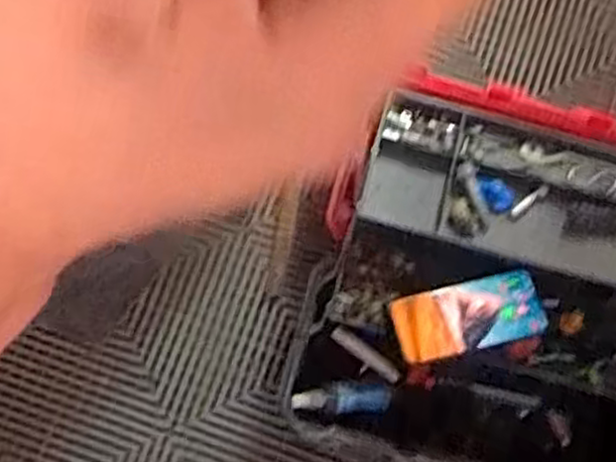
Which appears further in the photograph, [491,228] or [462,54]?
[462,54]

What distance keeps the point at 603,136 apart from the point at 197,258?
515 mm

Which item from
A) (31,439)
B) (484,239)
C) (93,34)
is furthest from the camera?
(31,439)

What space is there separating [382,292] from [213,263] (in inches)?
10.04

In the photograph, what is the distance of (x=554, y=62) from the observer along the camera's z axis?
1.07 meters

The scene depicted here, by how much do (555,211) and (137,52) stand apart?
29.36 inches

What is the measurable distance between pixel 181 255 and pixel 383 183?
1.014 ft

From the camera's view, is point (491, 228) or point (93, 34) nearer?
point (93, 34)

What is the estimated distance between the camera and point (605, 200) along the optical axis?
0.81 metres

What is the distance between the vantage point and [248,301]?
955mm

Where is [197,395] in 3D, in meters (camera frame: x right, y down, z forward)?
(-0.140, 0.209, 0.931)

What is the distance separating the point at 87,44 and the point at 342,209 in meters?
0.83

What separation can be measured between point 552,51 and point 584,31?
59 mm

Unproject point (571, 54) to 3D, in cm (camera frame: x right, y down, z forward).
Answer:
(38.1, -25.6, 106.9)

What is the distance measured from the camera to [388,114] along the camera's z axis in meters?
0.82

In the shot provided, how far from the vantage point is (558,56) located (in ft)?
3.50

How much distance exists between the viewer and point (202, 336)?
94.8cm

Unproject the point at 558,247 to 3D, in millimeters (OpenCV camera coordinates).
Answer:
(267, 17, 787)

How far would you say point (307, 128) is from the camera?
129 millimetres

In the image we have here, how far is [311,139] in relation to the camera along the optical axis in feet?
0.43

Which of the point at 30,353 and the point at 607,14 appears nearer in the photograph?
the point at 30,353

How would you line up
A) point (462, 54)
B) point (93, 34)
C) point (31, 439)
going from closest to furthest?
point (93, 34), point (31, 439), point (462, 54)

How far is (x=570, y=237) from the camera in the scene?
2.604 feet
